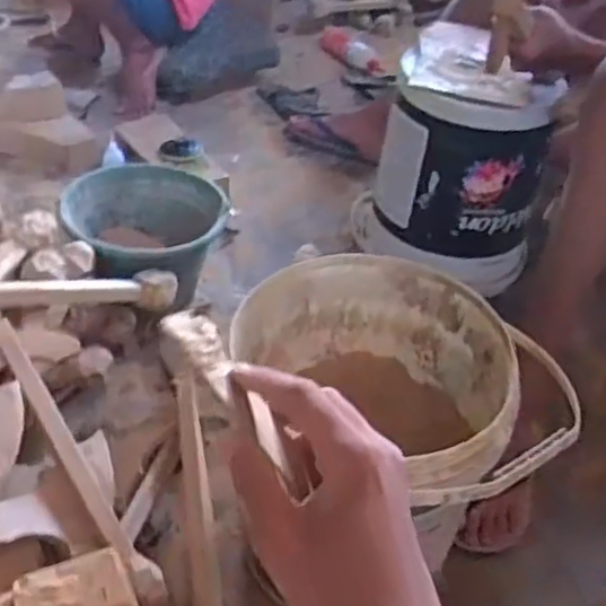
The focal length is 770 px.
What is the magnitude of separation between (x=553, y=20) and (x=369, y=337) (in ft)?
1.58

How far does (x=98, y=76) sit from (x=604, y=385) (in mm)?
1476

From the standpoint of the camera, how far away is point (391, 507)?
37.2cm

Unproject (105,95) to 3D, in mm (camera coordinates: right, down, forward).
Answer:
(-455, -479, 1750)

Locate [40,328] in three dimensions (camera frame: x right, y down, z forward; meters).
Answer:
(-0.327, 0.032, 0.955)

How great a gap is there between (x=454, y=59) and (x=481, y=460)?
73.7 cm

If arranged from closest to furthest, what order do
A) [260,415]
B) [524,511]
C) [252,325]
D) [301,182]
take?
[260,415], [252,325], [524,511], [301,182]

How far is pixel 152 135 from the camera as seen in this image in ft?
5.18

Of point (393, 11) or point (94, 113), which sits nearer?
point (94, 113)

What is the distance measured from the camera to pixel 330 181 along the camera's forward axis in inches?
65.87

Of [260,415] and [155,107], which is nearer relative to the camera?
[260,415]

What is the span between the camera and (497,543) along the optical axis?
979mm

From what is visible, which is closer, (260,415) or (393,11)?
(260,415)

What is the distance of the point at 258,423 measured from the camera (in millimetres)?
419

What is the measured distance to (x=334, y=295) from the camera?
91.5cm

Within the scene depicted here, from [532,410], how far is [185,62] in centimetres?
112.8

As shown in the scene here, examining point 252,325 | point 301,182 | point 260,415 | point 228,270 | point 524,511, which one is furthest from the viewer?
point 301,182

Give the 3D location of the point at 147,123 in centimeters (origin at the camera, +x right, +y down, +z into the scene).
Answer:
(-32.7, -37.7, 159.8)

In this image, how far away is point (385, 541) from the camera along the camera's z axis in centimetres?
35.8

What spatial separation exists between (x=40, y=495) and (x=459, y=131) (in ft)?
2.55

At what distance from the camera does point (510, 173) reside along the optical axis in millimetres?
1189

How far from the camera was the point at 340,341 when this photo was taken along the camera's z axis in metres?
0.96

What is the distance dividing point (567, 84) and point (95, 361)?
0.81m
